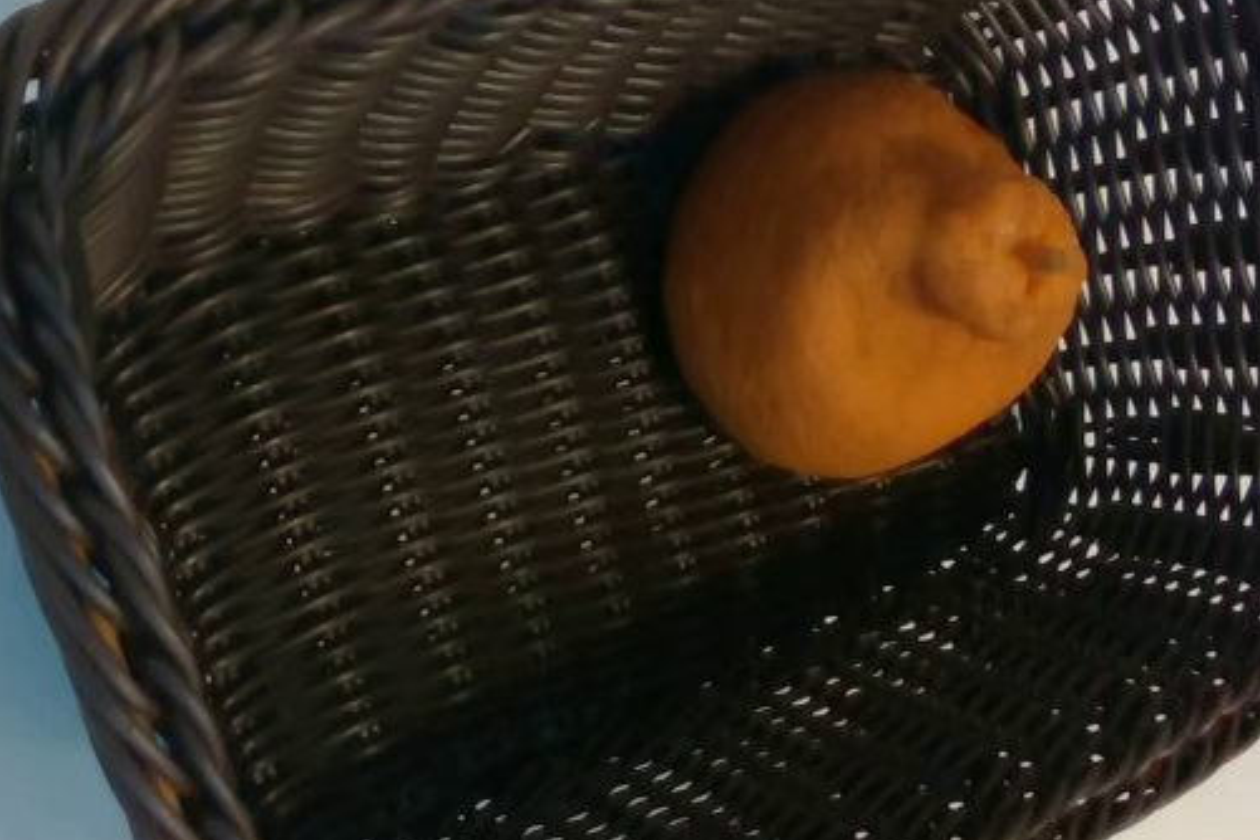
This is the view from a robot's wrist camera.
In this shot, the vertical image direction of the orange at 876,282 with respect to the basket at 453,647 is up.
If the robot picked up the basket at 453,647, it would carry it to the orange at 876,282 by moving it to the right in the frame.
